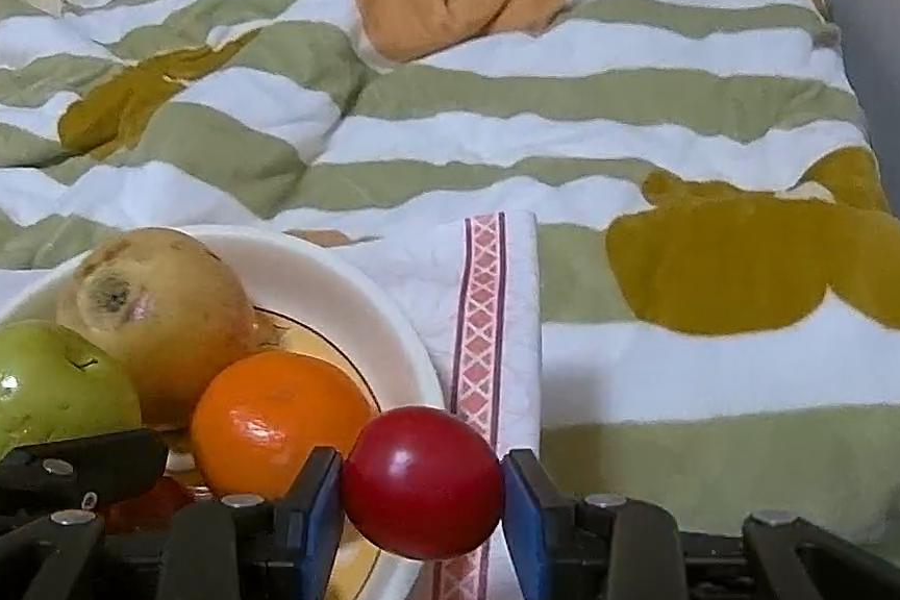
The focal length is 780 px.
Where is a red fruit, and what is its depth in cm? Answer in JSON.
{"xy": [423, 497], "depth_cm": 13.1}
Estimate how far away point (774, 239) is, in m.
0.42
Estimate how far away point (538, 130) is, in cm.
65.1
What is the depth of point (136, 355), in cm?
23.9
